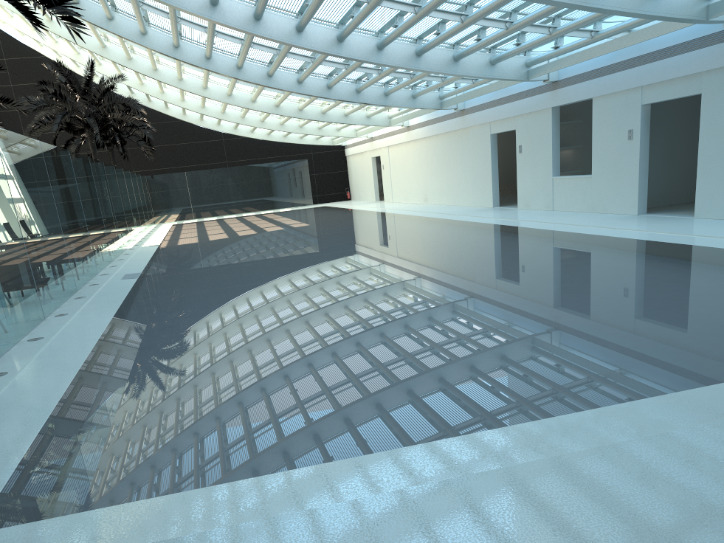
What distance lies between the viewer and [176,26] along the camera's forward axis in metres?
18.5

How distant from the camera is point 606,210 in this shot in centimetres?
1592

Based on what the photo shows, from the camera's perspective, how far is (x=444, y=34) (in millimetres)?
14740

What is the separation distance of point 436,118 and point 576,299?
64.9ft

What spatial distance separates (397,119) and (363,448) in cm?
2535

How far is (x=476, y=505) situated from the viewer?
2.87 meters

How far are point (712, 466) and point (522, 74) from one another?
15.6 metres

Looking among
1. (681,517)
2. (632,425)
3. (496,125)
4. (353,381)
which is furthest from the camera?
(496,125)

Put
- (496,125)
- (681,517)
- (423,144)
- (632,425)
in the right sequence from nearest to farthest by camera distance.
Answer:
1. (681,517)
2. (632,425)
3. (496,125)
4. (423,144)

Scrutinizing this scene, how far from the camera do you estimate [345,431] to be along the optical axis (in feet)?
13.3

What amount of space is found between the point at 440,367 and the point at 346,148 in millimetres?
36767

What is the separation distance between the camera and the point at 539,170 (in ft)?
61.9

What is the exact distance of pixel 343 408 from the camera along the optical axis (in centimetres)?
451

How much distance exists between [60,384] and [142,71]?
75.2ft

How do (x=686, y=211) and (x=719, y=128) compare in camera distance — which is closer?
(x=719, y=128)

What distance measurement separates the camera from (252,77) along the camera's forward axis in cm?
2162

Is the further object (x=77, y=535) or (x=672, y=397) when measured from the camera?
(x=672, y=397)

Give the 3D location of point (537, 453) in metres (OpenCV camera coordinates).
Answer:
(0.96, 0.99, 3.41)

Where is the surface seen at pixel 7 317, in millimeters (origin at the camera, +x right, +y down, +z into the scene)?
(-4269, 557, 7787)

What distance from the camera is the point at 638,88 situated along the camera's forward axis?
1456 cm

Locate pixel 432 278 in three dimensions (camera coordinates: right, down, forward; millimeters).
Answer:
(1044, 115, 9638)

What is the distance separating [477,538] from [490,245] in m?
10.5

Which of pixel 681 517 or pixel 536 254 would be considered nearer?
pixel 681 517
